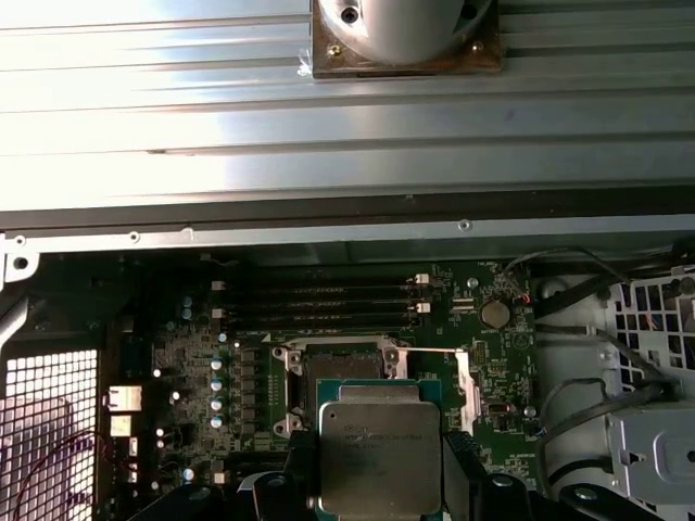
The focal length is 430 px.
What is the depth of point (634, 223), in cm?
17.1
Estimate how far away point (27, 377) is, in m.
0.226
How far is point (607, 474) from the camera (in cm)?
30.7
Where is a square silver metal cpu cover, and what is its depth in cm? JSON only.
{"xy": [380, 436], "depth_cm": 14.3}
